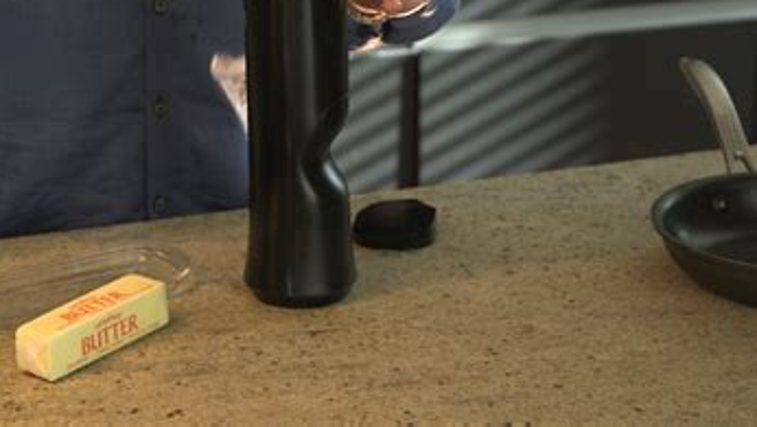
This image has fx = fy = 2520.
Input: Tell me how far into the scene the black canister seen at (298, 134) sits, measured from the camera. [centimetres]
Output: 179.4
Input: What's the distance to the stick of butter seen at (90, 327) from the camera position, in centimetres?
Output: 173.9
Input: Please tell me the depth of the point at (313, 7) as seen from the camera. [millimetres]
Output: 1776
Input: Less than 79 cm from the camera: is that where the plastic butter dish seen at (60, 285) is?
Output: No
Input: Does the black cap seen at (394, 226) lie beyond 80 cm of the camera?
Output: Yes
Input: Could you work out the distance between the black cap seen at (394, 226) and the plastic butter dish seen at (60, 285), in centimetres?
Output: 26.8
